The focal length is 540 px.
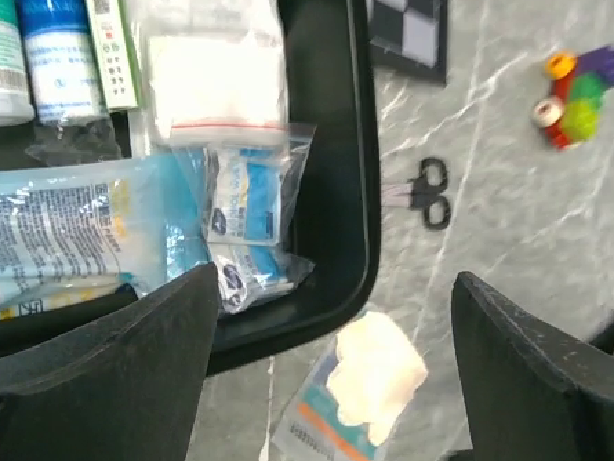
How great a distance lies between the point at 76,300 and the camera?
282 millimetres

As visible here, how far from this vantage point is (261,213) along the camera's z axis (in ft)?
1.032

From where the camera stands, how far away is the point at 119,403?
0.303 feet

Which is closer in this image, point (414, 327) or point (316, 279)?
point (316, 279)

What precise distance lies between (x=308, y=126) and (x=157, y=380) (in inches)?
9.20

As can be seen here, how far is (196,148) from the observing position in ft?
0.953

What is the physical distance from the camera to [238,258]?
0.304 metres

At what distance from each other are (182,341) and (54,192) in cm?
18.6

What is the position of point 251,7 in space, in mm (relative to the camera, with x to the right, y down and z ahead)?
(-33, -134, 324)

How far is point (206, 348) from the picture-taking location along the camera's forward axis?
142mm

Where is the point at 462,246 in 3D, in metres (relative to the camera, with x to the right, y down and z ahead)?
(0.141, 0.014, 0.480)

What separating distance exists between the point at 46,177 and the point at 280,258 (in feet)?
0.424

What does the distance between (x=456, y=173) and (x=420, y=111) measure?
0.220ft

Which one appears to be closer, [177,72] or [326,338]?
[177,72]

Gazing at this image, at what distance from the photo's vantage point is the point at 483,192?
0.500 m

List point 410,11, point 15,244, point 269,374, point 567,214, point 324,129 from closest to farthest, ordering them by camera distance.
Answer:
point 15,244
point 324,129
point 269,374
point 410,11
point 567,214

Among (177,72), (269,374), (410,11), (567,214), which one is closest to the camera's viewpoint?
(177,72)

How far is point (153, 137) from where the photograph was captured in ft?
0.979

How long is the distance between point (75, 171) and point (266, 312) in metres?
0.120

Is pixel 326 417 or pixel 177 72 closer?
pixel 177 72

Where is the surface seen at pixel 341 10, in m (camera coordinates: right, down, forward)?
(0.019, -0.120, 0.289)

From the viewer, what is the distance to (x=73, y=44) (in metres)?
0.256
